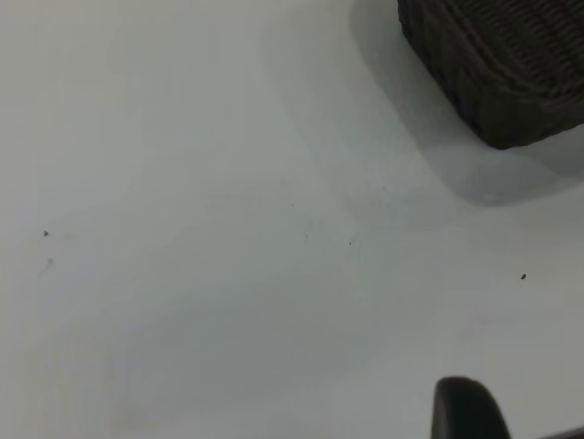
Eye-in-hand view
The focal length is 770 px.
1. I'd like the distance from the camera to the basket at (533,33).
Its depth is about 21.4in.
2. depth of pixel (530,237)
About 18.7in from the camera.
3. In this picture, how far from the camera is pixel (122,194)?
Looks like 19.8in.
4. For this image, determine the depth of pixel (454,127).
Approximately 20.4in.
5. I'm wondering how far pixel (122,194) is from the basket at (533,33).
About 11.8in.
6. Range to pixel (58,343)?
I'd estimate 17.9in.
